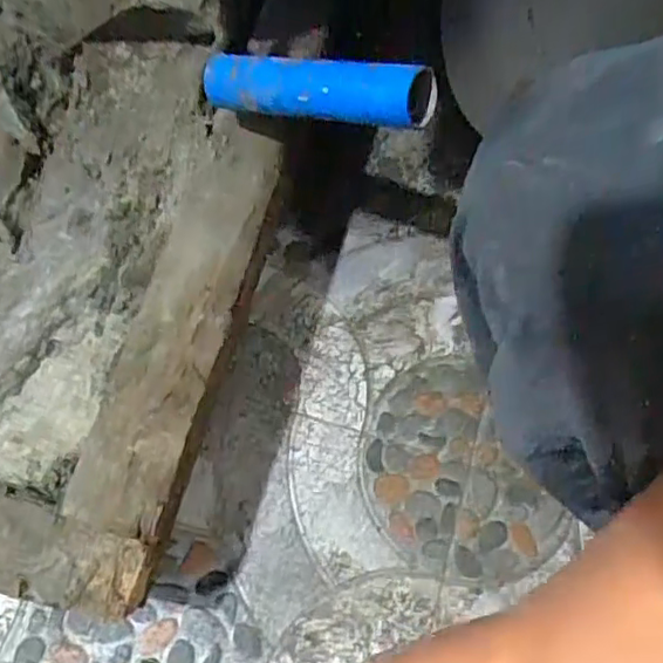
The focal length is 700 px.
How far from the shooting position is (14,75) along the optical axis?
538 millimetres

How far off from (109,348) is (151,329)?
0.152 feet

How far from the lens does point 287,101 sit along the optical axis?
400 mm

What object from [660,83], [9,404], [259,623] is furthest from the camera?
[259,623]

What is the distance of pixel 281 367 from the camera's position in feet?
1.865

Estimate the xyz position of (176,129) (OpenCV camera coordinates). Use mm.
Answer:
(-104, -136, 468)

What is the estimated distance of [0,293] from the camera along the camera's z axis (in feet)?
1.448

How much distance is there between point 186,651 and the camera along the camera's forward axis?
0.502m

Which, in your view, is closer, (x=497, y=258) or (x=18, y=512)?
(x=497, y=258)

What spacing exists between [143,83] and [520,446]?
1.161ft

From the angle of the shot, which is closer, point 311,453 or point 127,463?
point 127,463

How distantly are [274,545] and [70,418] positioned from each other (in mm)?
184

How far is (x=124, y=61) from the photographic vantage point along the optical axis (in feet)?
1.591

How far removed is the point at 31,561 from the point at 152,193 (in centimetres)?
23.6

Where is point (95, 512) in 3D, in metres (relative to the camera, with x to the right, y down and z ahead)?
(-0.136, 0.104, 0.400)

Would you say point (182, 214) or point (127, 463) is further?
point (182, 214)

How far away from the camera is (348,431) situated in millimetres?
556

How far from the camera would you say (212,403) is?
0.559m

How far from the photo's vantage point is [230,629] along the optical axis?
50.9cm

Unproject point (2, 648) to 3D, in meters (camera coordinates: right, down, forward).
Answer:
(-0.233, 0.225, 0.494)

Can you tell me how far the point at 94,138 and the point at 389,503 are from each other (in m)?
0.343

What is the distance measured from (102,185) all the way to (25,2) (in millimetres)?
235

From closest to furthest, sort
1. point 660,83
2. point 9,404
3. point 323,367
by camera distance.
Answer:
point 660,83 < point 9,404 < point 323,367
